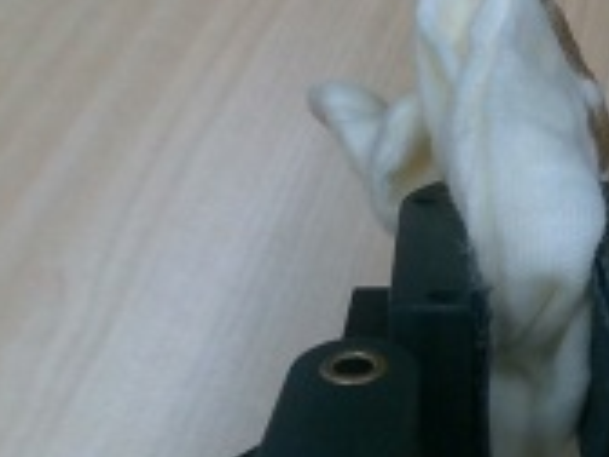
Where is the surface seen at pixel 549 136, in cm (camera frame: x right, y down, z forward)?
(3.1, -1.2, 9.8)

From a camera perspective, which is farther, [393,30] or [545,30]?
[393,30]

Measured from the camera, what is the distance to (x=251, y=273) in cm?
24.1

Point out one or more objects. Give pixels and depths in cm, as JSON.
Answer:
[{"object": "cloth", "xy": [512, 96], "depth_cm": 10.0}]

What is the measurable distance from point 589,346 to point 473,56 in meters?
0.041

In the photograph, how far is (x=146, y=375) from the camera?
0.233m

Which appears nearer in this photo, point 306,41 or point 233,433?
point 233,433

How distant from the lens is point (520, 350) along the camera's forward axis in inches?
3.61

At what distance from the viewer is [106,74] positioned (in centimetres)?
28.3

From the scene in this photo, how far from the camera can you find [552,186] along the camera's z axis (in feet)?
0.307

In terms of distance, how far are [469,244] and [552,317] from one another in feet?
0.044

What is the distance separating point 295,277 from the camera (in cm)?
23.9

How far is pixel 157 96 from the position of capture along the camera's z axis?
10.87 inches

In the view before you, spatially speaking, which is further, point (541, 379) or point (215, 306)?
point (215, 306)

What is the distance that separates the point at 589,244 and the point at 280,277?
0.155 m

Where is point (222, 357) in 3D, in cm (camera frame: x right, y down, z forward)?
(-2.2, 3.7, 23.1)

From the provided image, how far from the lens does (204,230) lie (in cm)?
25.1

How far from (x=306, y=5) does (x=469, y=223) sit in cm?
20.4
